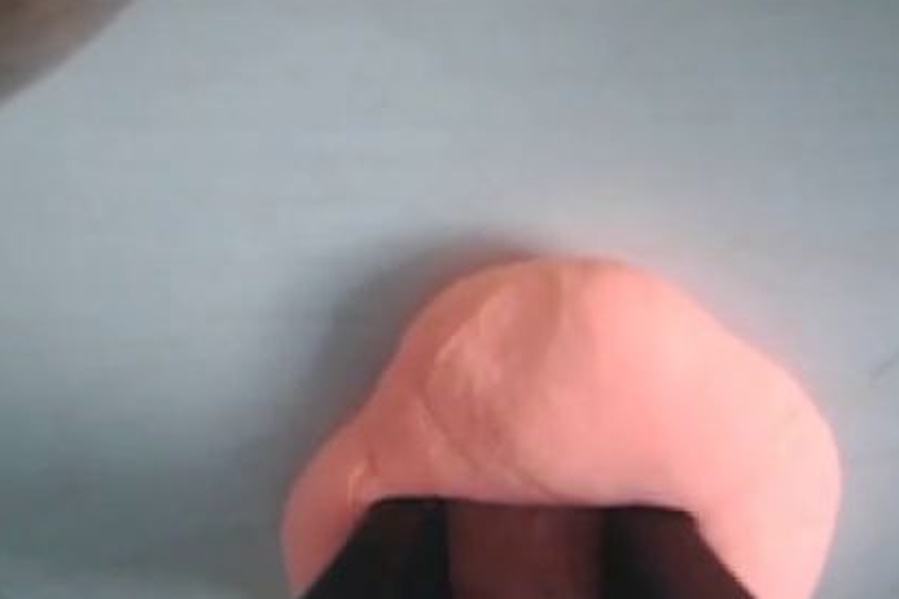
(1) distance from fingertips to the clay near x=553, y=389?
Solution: Looks like 2.3 centimeters.
